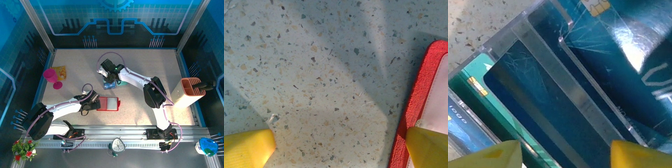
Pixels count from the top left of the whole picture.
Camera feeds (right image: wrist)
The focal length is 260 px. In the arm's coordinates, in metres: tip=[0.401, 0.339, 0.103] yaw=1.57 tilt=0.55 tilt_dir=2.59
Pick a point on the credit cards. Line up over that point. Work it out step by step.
Credit cards: at (641, 61)
Going straight down, the gripper lands at: (555, 142)
Error right in the picture ≈ 0.028 m
Error up in the picture ≈ 0.032 m
Picture right, in the arm's axes = (cos(yaw), sin(yaw)) = (cos(1.57), sin(1.57)) = (0.001, 1.000)
Picture up, in the arm's axes = (-sin(yaw), cos(yaw)) = (-1.000, 0.001)
Move = error right × picture right + error up × picture up = 0.028 × (0.001, 1.000) + 0.032 × (-1.000, 0.001) = (-0.032, 0.028) m
Goal = tip + move = (0.401, 0.339) + (-0.032, 0.028) = (0.369, 0.367) m
Length of the move = √((-0.032)² + 0.028²) = 0.043 m
Lined up to begin with (within 0.02 m)? 0.043 ≥ 0.02, so no
